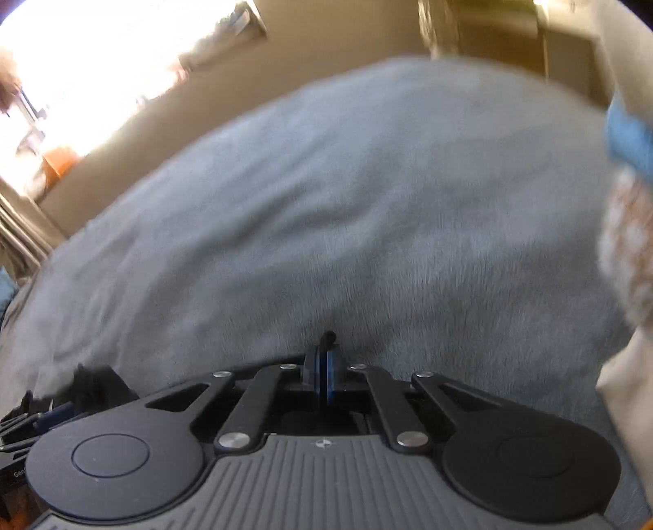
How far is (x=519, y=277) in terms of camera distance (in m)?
0.146

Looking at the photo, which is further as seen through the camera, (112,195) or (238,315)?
(112,195)

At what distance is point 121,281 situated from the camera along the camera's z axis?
31.6 centimetres

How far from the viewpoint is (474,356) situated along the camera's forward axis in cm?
13.2

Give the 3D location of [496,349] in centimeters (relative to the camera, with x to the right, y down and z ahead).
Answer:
(8.5, 3.5, 12.9)

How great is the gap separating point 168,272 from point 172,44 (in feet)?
5.470

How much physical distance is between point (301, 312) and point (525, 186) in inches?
7.41

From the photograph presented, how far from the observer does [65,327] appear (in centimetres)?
32.3

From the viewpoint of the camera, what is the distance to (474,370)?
0.420 feet

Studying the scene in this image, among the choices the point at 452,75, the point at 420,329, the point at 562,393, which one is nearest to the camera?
the point at 562,393

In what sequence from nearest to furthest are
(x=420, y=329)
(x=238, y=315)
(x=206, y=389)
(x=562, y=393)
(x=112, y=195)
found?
(x=206, y=389) → (x=562, y=393) → (x=420, y=329) → (x=238, y=315) → (x=112, y=195)

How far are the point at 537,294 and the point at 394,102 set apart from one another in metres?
0.307

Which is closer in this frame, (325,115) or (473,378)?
(473,378)

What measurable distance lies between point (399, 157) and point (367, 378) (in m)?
0.222

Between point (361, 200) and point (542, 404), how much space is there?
0.623ft

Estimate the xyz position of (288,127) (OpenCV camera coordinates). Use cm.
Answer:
(-5.1, -21.4, 39.3)

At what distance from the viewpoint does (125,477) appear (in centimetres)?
3.7

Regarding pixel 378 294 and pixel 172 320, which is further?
pixel 172 320

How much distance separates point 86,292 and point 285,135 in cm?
37.2

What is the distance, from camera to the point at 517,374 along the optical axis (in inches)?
4.62

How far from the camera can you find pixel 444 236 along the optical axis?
183 mm

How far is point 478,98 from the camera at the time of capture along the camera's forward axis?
28.9 cm

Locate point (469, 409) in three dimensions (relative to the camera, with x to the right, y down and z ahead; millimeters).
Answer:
(39, 36, 70)
